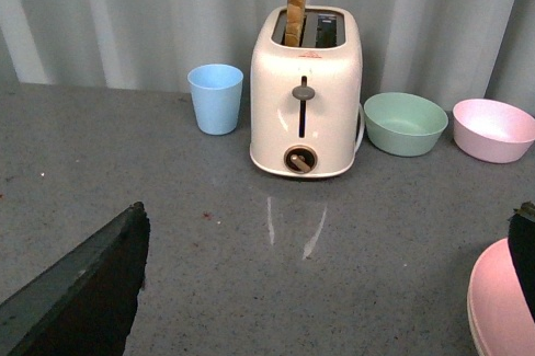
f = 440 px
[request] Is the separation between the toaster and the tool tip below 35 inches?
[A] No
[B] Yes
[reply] [B] Yes
